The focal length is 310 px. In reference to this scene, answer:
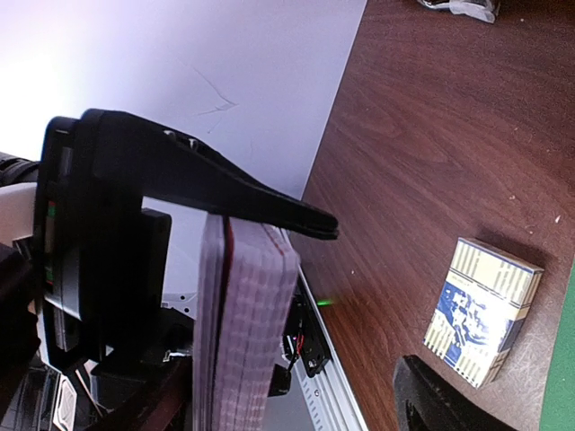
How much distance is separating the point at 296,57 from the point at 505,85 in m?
0.34

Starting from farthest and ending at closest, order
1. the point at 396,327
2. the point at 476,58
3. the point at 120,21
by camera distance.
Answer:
the point at 120,21
the point at 396,327
the point at 476,58

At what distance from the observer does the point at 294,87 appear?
18.20 inches

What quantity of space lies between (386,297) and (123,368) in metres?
0.26

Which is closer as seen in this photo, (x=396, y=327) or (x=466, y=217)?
(x=466, y=217)

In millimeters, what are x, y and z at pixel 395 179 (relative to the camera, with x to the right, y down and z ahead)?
(107, -35, 301)

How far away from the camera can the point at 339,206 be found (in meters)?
0.41

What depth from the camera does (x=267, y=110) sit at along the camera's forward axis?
483mm

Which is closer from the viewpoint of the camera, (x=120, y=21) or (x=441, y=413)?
(x=441, y=413)

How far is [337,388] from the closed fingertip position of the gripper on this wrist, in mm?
318

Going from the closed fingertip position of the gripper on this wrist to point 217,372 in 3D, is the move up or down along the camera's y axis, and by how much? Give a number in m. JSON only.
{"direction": "up", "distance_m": 0.021}

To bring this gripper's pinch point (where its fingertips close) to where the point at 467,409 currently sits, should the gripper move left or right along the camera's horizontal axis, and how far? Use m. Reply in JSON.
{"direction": "right", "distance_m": 0.042}

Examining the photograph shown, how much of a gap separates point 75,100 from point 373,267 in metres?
0.51

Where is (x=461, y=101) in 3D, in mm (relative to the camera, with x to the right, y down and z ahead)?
(145, -96, 221)

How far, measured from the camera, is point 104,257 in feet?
0.30

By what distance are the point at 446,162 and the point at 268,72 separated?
1.060 ft

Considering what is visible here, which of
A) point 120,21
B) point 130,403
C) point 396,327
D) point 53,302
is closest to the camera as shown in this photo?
point 130,403

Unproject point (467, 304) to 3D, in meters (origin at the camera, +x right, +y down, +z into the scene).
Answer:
(0.122, 0.064, 0.182)

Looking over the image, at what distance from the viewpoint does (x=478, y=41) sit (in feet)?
0.65

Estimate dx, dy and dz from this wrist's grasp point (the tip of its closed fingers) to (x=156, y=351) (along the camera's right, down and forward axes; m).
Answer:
(-0.058, 0.003, 0.017)

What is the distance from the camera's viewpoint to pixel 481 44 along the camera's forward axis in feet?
0.64

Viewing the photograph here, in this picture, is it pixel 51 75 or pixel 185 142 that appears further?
pixel 51 75

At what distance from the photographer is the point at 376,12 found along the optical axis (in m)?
0.34

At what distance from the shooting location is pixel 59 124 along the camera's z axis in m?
0.08

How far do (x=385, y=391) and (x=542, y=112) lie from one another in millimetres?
290

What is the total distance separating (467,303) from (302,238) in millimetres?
350

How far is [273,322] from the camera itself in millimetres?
57
